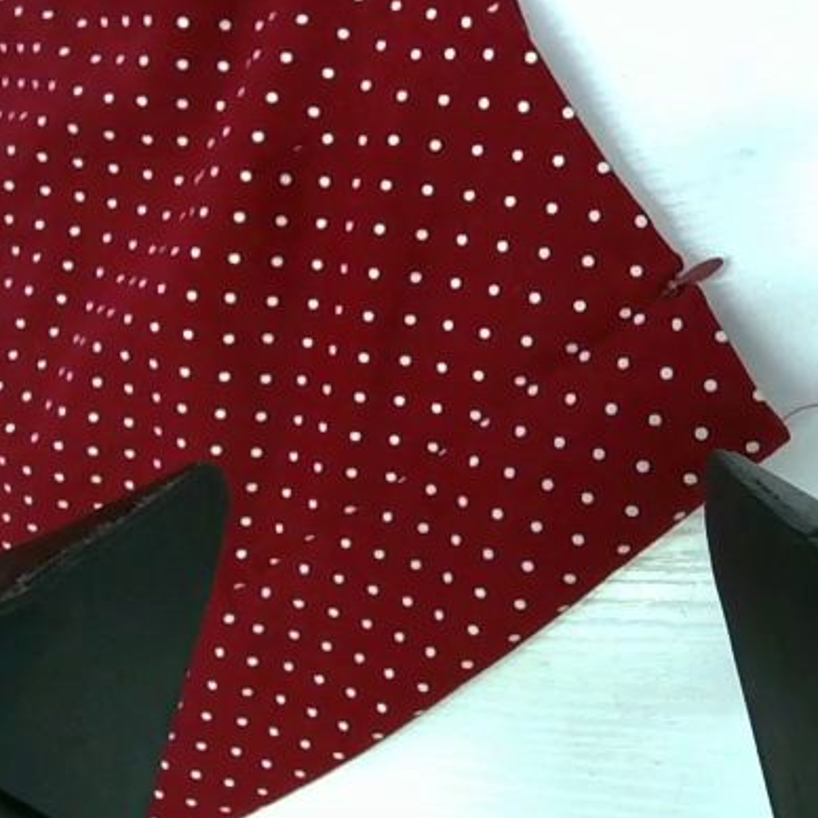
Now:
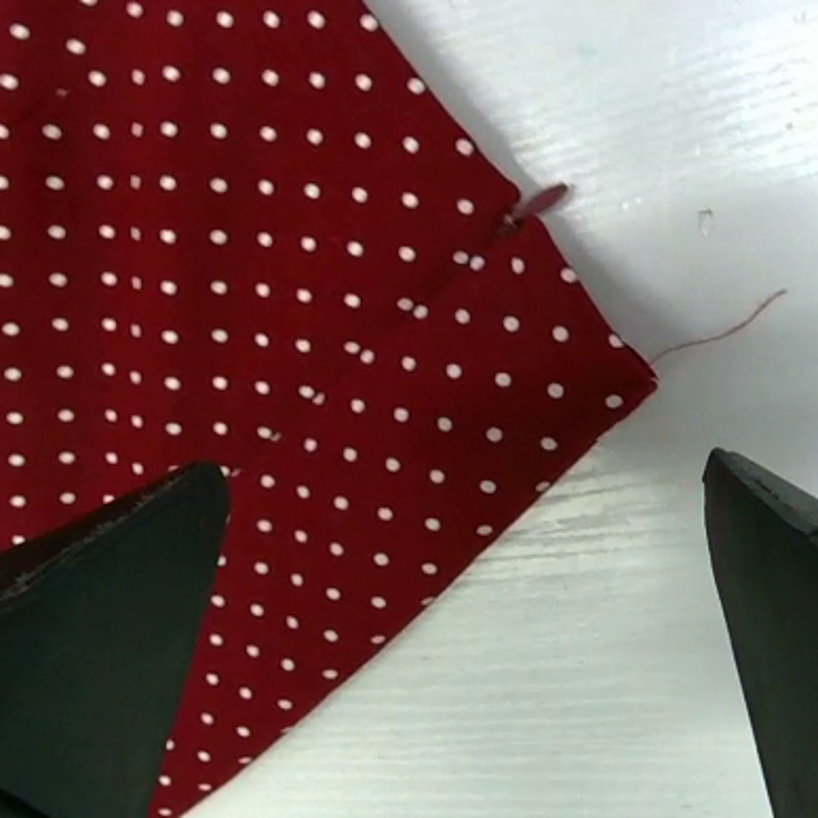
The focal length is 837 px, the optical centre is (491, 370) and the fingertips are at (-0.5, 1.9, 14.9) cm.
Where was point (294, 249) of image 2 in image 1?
[480, 293]
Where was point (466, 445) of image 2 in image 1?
[616, 473]
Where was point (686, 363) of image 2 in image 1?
[816, 421]
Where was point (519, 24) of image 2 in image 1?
[694, 125]
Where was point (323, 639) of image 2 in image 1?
[465, 632]
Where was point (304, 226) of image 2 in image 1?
[492, 275]
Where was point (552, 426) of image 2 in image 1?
[694, 464]
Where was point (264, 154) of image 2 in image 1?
[464, 212]
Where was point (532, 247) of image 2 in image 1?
[690, 310]
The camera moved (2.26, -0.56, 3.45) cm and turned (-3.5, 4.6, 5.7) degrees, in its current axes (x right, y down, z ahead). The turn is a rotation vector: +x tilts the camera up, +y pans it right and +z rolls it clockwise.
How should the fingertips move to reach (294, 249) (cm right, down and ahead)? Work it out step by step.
Match in image 1: (480, 293)
Lens distortion: small
With the camera's turn undone = (480, 293) rotated by (3.5, -4.6, -5.7) degrees = (402, 246)
Parallax in x = 402 − 294 = 108 px
Pixels from centre = 402 − 491 = -89 px
Depth = (focal length × move right − pixels from centre × move ahead) ÷ parallax = (837 × 2.26 − (-89) × 3.45) ÷ 108 = (1891.62 − (-307.05)) ÷ 108 = 2198.67 ÷ 108 = 20.4 cm
Right of the camera = (x − centre x) × depth ÷ focal length = (294 − 491) × 20.4 ÷ 837 = -4.8 cm
Down from the camera = (y − centre y) × depth ÷ focal length = (249 − 370) × 20.4 ÷ 837 = -2.9 cm
From the fingertips = (right, down, depth) − fingertips = (-4.8, -2.9, 20.4) − (-0.5, 1.9, 14.9) = (-4.3, -4.8, 5.5) cm
If I closed now, would that point be between the fingertips? no
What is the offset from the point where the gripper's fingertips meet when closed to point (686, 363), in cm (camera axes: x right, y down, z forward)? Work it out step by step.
Match in image 1: (816, 421)
Lens distortion: small
With the camera's turn undone = (816, 421) rotated by (3.5, -4.6, -5.7) degrees = (742, 341)
Parallax in x = 742 − 686 = 56 px
Pixels from centre = 742 − 491 = 251 px
Depth = (focal length × move right − pixels from centre × move ahead) ÷ parallax = (837 × 2.26 − 251 × 3.45) ÷ 56 = (1891.62 − 865.95) ÷ 56 = 1025.67 ÷ 56 = 18.3 cm
Right of the camera = (x − centre x) × depth ÷ focal length = (686 − 491) × 18.3 ÷ 837 = 4.3 cm
Down from the camera = (y − centre y) × depth ÷ focal length = (363 − 370) × 18.3 ÷ 837 = -0.2 cm
From the fingertips = (right, down, depth) − fingertips = (4.3, -0.2, 18.3) − (-0.5, 1.9, 14.9) = (4.8, -2.1, 3.4) cm
If I closed now, would that point be between the fingertips? no
